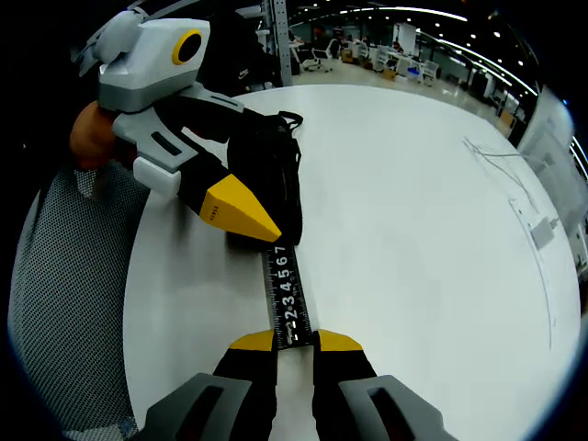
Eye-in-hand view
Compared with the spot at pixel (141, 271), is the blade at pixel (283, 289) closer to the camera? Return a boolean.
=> True
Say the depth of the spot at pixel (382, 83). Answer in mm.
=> 2470 millimeters.
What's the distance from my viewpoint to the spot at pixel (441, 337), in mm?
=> I'd estimate 107 millimeters.
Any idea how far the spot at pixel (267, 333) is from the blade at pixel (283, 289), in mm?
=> roughly 39 millimeters
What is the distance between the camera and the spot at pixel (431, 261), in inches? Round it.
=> About 6 inches from the camera.
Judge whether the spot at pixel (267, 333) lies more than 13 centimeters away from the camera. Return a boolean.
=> False
